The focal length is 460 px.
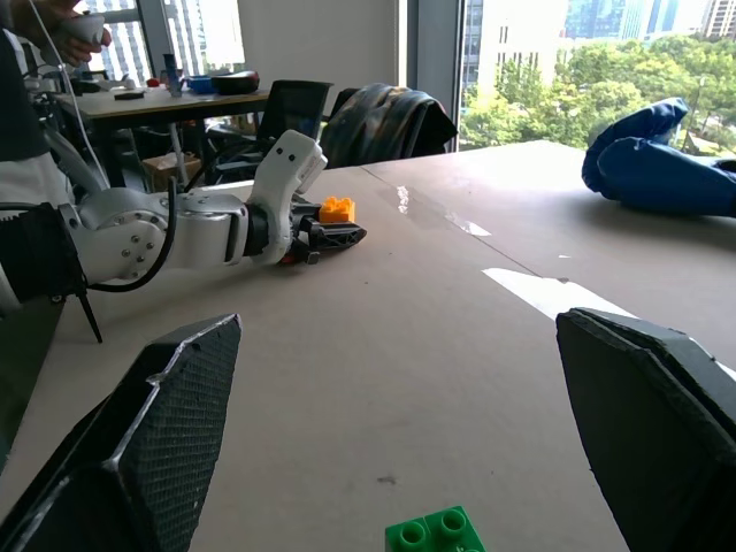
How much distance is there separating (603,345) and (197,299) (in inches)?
14.29

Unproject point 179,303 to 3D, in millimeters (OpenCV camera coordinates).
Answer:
(-152, 22, 389)

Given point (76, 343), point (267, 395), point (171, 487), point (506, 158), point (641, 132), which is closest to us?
point (171, 487)

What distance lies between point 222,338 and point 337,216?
388 mm

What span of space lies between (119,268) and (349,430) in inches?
7.94

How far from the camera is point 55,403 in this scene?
28.8cm

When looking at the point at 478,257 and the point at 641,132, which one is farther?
the point at 641,132

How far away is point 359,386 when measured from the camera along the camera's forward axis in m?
0.289

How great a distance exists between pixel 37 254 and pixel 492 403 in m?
0.293

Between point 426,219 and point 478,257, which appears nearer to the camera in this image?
point 478,257

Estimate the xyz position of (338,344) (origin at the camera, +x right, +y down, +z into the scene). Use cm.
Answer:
(-1.6, 4.8, 32.9)

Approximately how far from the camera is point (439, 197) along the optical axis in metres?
0.615

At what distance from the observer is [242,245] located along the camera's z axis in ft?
1.249

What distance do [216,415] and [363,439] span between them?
0.179 meters

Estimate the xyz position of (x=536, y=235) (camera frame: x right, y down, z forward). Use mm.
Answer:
(186, -44, 489)

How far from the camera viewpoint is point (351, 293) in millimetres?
393

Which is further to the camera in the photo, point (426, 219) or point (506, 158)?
point (506, 158)

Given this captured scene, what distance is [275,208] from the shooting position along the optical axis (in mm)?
400

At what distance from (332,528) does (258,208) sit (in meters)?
0.270

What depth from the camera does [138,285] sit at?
0.335 meters

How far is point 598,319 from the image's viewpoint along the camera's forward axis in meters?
0.088

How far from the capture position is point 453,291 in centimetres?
39.0

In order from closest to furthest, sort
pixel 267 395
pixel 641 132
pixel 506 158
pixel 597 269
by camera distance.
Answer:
pixel 267 395 → pixel 597 269 → pixel 641 132 → pixel 506 158
